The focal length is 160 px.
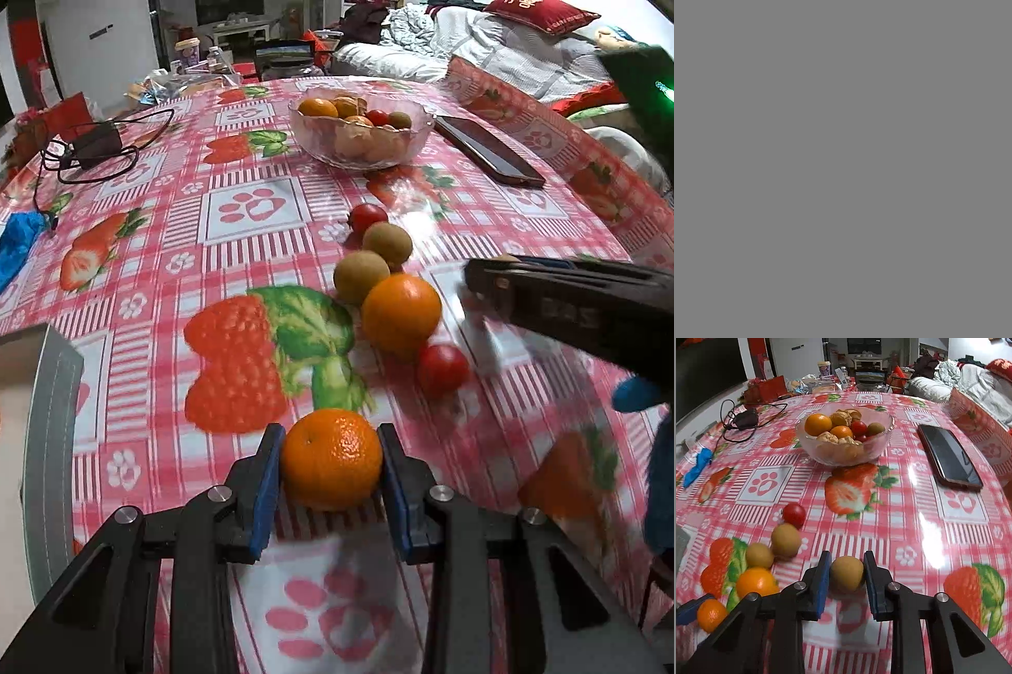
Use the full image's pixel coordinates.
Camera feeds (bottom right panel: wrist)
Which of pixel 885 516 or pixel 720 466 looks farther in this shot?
pixel 720 466

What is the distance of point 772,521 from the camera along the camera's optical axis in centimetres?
15.4

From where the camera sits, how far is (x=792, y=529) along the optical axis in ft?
0.404

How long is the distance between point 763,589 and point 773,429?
0.321 meters

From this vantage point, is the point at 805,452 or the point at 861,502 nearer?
the point at 861,502

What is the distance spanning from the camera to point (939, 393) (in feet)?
3.242

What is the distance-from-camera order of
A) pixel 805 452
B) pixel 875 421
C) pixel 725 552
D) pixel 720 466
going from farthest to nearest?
pixel 720 466 → pixel 805 452 → pixel 875 421 → pixel 725 552

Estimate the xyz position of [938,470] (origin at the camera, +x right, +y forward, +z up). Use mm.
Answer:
(117, 170, 46)

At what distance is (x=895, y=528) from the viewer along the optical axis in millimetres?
138

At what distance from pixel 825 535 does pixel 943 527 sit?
0.114m

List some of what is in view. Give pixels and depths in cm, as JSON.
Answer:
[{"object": "dark phone", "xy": [947, 459], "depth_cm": 18.1}, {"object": "brown kiwi", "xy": [846, 573], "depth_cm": 9.9}]

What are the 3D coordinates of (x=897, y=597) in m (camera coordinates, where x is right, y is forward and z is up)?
(0.026, 0.066, -0.045)

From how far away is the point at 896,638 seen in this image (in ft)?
0.141

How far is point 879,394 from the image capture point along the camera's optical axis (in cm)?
39.2

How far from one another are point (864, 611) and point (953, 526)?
4.63 inches

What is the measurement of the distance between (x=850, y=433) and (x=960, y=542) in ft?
0.579

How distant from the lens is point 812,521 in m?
0.150

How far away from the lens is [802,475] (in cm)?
19.1
